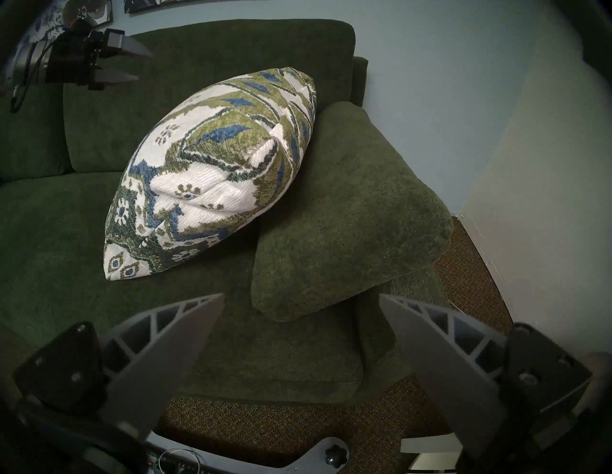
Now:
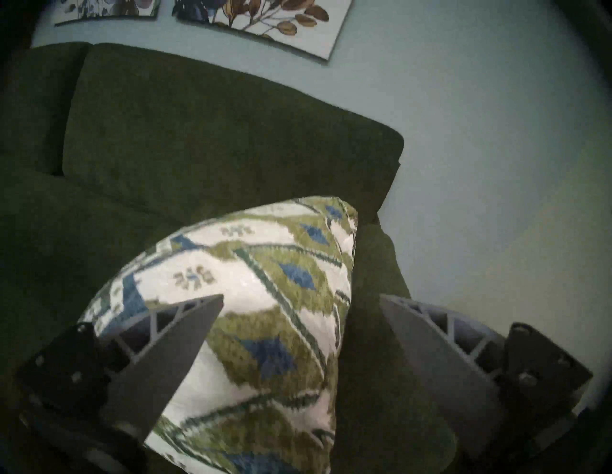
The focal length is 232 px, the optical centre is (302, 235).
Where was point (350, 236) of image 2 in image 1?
[305, 87]
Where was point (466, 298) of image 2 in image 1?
[483, 187]
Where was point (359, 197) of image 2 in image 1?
[325, 86]
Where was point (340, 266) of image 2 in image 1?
[288, 93]
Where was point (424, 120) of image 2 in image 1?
[376, 16]
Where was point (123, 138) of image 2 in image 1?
[114, 114]
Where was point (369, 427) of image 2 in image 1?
[348, 208]
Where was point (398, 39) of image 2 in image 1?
out of view
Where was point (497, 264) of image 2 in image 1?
[502, 142]
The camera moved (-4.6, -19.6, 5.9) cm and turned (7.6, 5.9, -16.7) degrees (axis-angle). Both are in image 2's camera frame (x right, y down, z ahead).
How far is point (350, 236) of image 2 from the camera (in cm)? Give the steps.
In image 1: (305, 87)
Lens distortion: too large to triangulate
Depth by eye ≈ 35.2 cm
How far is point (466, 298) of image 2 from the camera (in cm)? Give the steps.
In image 1: (483, 187)
Lens distortion: too large to triangulate
Depth by eye ≈ 128.1 cm
